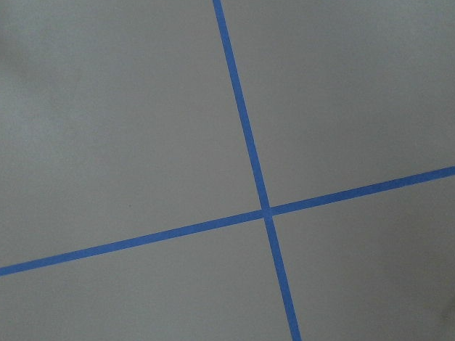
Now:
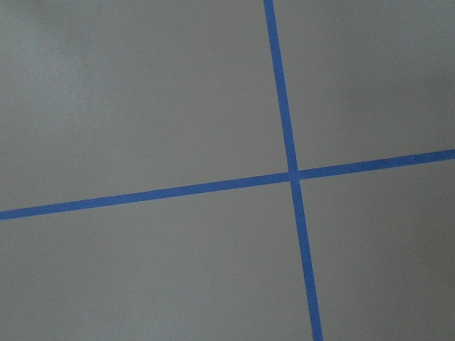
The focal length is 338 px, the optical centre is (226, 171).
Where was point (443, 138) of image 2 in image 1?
[394, 168]
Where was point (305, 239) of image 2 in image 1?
[282, 270]
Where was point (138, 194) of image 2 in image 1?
[126, 241]
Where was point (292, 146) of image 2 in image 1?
[263, 185]
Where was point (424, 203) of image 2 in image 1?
[384, 228]
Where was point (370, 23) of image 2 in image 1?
[321, 71]
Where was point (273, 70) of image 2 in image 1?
[240, 119]
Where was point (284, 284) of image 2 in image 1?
[266, 314]
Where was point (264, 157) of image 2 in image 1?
[238, 197]
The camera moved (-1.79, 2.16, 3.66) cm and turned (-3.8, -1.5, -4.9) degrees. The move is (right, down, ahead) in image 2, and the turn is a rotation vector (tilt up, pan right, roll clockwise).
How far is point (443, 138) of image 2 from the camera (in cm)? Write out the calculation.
Match in image 1: (394, 168)
Lens distortion: small
Without the rotation = (394, 168) rotated by (3.8, 1.5, 4.9) degrees = (406, 160)
Disparity in x = 406 - 443 = -37 px
Pixels from centre = 406 - 226 = 180 px
Depth = (focal length * move right - pixels from centre * move ahead) / disparity = (338 * (-1.79) - 180 * 3.66) / (-37) = (-605.02 - 658.8) / (-37) = -1263.82 / (-37) = 34.2 cm
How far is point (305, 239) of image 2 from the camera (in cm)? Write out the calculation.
Match in image 1: (282, 270)
Lens distortion: small
Without the rotation = (282, 270) rotated by (3.8, 1.5, 4.9) degrees = (282, 251)
Disparity in x = 282 - 305 = -23 px
Pixels from centre = 282 - 226 = 56 px
Depth = (focal length * move right - pixels from centre * move ahead) / disparity = (338 * (-1.79) - 56 * 3.66) / (-23) = (-605.02 - 204.96) / (-23) = -809.98 / (-23) = 35.2 cm
